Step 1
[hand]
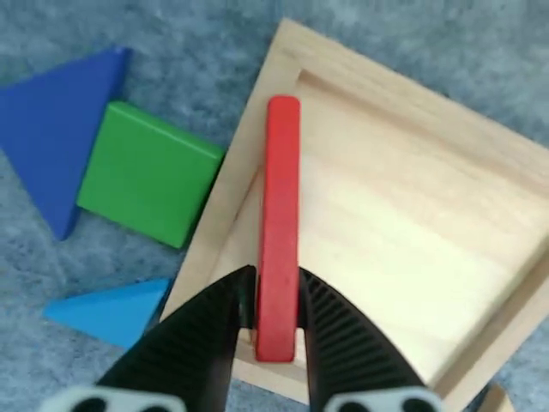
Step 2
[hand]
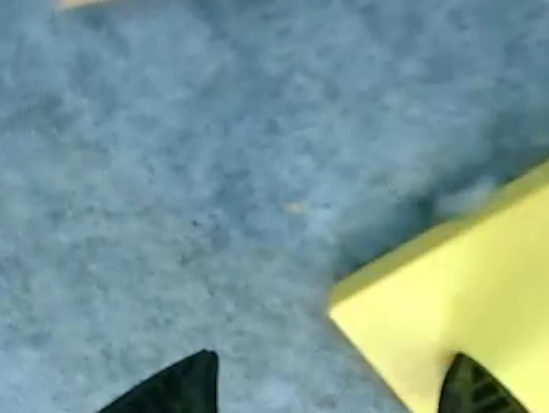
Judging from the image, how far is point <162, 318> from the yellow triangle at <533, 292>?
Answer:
Approx. 7.5 cm
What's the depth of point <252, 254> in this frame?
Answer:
Approx. 13.4 cm
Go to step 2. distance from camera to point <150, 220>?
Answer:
Approx. 13.6 cm
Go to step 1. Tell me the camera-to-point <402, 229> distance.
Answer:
Approx. 13.2 cm
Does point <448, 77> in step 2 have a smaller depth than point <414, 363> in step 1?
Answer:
Yes
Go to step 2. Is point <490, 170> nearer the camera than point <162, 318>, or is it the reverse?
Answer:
Point <490, 170>
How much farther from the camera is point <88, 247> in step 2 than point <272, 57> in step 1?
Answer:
3.7 cm
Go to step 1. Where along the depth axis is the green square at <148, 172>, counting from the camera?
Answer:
Approx. 11.8 cm
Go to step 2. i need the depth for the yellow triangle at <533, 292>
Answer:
Approx. 11.5 cm
